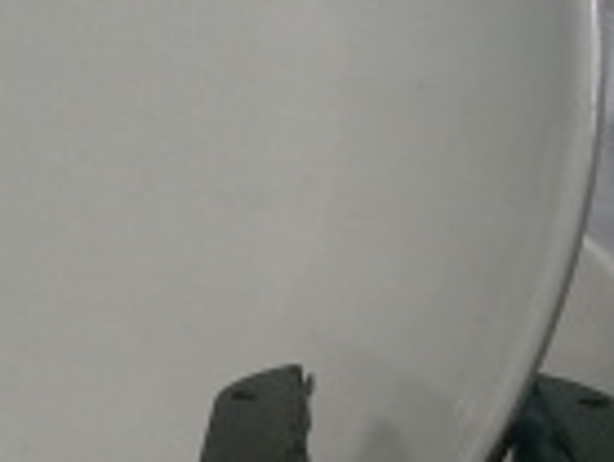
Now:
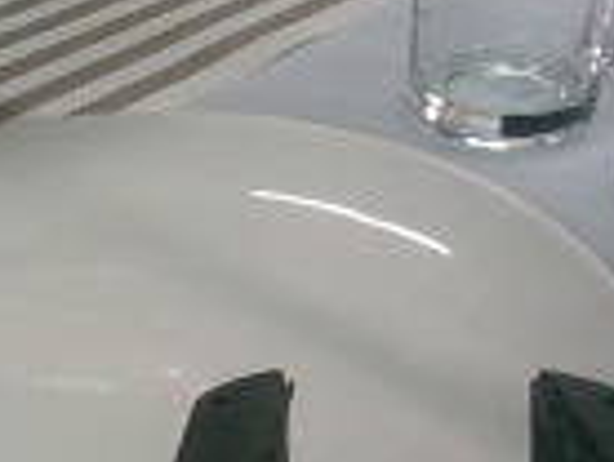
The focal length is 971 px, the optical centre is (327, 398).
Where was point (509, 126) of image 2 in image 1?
hidden
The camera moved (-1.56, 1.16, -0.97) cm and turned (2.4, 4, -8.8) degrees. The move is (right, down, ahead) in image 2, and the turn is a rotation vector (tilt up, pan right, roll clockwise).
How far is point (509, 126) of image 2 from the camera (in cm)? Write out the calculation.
Same point in image 1: hidden, so can't triangulate
Depth by eye ≈ 27.3 cm
